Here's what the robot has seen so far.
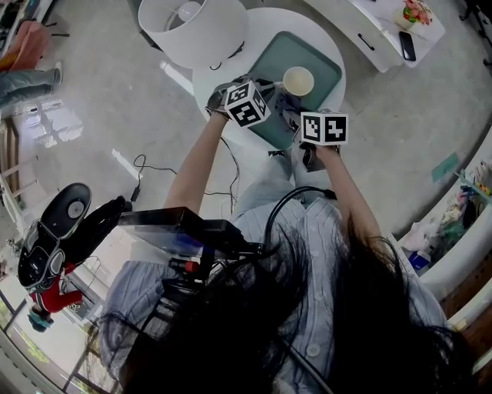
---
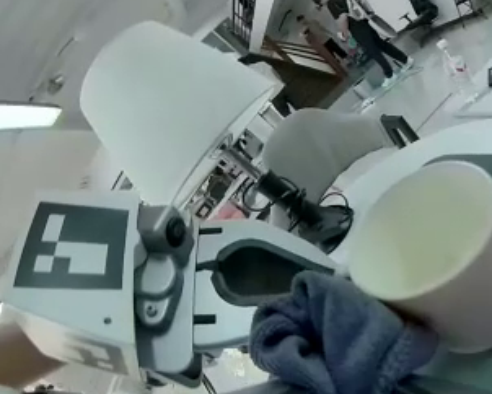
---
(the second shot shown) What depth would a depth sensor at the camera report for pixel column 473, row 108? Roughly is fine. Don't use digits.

fifty-seven centimetres

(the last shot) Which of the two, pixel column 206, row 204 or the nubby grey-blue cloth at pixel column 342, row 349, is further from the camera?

pixel column 206, row 204

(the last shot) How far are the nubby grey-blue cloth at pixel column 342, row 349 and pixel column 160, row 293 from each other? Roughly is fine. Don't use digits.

ten centimetres

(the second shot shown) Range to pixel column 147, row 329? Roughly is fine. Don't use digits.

thirteen centimetres

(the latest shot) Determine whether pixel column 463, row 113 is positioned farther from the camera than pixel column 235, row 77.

yes

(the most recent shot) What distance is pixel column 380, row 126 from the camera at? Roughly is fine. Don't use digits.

sixty-three centimetres

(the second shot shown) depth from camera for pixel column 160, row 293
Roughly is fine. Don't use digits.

fourteen centimetres

